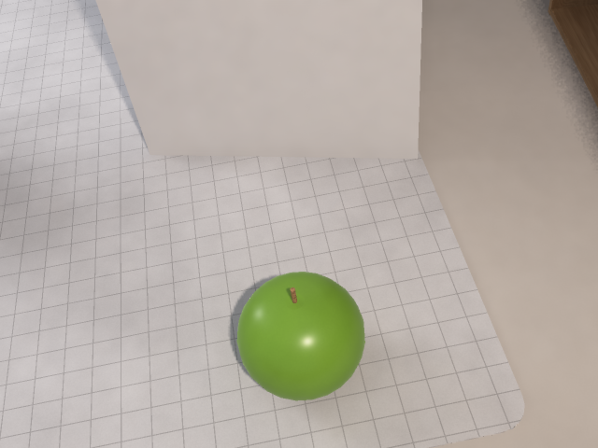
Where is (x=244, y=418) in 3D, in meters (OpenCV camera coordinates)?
(-0.030, 0.106, 0.391)

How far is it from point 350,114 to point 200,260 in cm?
14.2

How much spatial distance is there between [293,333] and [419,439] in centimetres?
9.0

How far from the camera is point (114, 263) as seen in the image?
475 mm

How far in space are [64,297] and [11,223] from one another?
3.43 inches

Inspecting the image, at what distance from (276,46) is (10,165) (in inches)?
9.41

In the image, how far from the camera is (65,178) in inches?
21.05

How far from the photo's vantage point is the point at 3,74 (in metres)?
0.634

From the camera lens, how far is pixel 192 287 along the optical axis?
0.455 m

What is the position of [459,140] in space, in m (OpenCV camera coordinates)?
(0.116, -0.061, 0.520)

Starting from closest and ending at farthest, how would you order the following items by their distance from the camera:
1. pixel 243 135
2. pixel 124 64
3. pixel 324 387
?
pixel 324 387 → pixel 124 64 → pixel 243 135

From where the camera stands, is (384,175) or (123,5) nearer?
(123,5)

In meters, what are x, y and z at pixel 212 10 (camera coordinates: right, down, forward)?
(-0.053, -0.131, 0.439)

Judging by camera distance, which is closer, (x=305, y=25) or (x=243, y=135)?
(x=305, y=25)

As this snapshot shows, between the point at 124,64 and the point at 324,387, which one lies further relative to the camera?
the point at 124,64

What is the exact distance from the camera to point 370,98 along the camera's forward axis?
1.559 ft

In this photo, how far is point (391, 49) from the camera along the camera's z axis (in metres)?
0.444

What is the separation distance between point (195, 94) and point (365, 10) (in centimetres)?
13.4

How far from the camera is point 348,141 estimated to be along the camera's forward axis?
507 millimetres

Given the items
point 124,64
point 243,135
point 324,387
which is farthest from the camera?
point 243,135

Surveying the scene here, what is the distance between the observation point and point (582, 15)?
1.957 ft

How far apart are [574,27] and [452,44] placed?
0.098 metres

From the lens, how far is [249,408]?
395 mm
